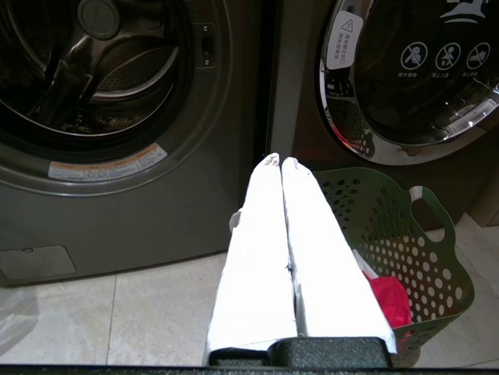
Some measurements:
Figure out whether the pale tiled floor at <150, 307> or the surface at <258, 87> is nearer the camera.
The surface at <258, 87> is closer to the camera.
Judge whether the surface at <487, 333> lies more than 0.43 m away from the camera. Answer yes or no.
Yes.
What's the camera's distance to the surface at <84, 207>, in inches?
Close to 28.4 in.
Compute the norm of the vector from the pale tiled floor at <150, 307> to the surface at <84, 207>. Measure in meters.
That's roughly 0.295 m.
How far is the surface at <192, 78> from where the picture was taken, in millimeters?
It's about 647 mm away.
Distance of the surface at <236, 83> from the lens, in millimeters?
645 mm, roughly.
